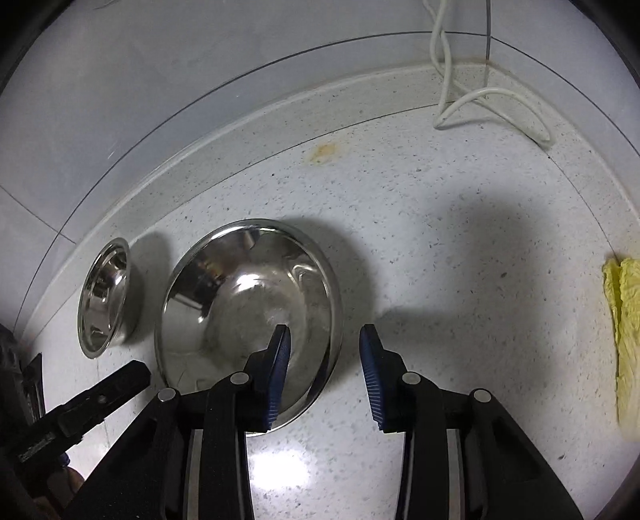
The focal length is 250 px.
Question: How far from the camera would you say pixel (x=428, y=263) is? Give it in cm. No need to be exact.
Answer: Estimated at 16 centimeters.

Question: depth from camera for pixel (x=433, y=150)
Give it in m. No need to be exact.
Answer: 0.19 meters, roughly.

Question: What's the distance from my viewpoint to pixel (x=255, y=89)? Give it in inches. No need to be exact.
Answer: Around 7 inches.

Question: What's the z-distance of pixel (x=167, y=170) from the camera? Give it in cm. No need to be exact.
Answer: The depth is 22 centimeters.

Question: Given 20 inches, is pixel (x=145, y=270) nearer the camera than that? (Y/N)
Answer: Y.

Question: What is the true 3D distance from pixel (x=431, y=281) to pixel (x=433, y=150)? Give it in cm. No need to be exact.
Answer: I'd say 13 centimeters.

